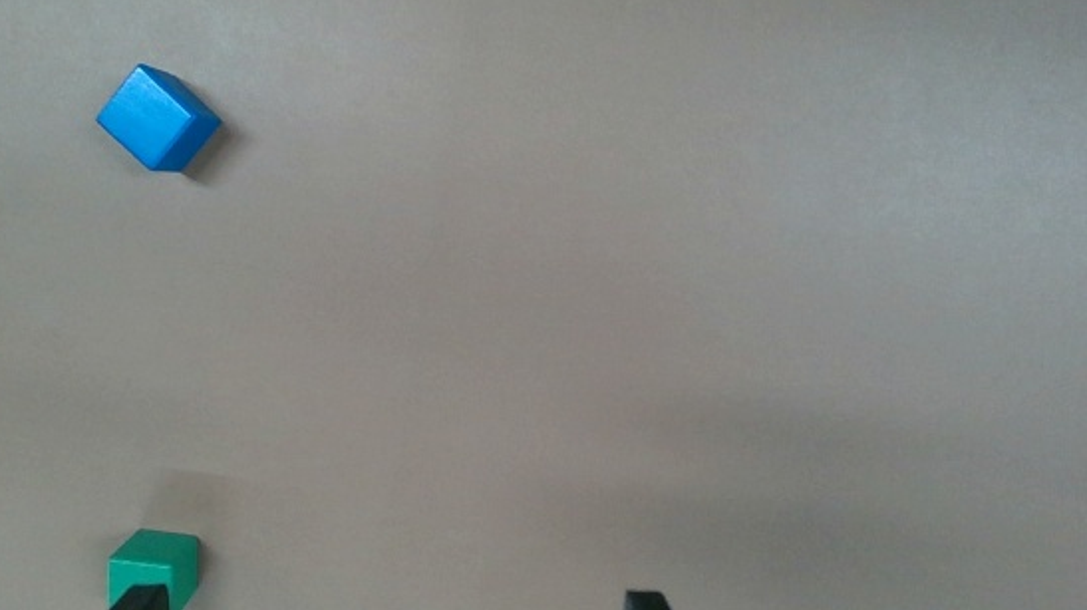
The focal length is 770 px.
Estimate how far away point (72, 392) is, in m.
0.588
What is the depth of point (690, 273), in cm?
54.9
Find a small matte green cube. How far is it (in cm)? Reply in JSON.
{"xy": [155, 571], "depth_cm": 55.8}
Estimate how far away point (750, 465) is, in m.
0.574
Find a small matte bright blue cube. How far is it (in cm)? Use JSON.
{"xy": [155, 120], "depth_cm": 49.8}
